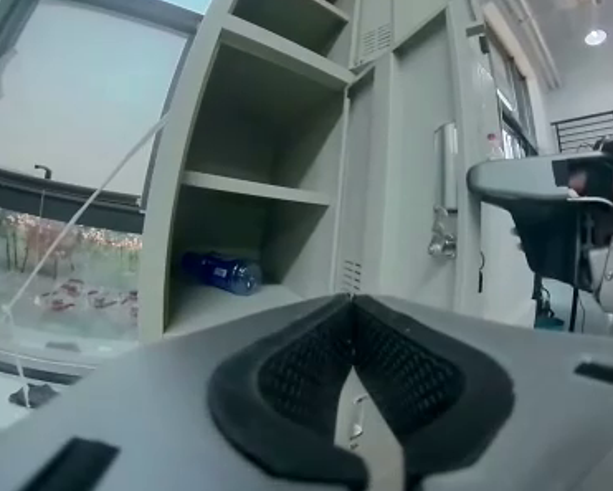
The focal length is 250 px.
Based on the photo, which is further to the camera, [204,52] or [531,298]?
[531,298]

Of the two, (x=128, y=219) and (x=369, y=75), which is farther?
(x=128, y=219)

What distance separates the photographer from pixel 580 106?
2.651 metres

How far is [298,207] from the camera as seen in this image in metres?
0.572

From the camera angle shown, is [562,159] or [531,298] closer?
[562,159]

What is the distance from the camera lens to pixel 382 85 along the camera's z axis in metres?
0.333

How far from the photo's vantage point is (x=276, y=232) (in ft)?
2.198

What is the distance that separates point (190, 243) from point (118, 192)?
1.378 ft

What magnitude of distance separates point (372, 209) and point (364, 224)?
32 millimetres

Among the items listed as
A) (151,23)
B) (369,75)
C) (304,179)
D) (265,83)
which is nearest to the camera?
(369,75)

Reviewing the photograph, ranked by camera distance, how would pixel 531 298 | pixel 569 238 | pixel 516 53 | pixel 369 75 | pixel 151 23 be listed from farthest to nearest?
pixel 516 53, pixel 531 298, pixel 151 23, pixel 369 75, pixel 569 238

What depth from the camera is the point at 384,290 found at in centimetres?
34.8

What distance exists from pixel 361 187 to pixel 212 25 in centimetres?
34.1

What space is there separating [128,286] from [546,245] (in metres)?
1.152

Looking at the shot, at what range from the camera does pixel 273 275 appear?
0.683m

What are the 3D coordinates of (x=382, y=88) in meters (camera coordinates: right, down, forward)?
(0.117, -0.248, 0.332)

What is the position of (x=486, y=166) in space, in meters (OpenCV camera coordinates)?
(0.132, -0.053, 0.148)

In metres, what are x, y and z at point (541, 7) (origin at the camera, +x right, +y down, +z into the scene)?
(3.987, -3.888, 1.831)

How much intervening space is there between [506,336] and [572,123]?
6.422 m

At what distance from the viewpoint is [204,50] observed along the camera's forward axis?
272 mm

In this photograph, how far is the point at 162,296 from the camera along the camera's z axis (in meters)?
0.302

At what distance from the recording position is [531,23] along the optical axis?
2133 millimetres

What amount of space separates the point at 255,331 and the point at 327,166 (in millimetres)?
436
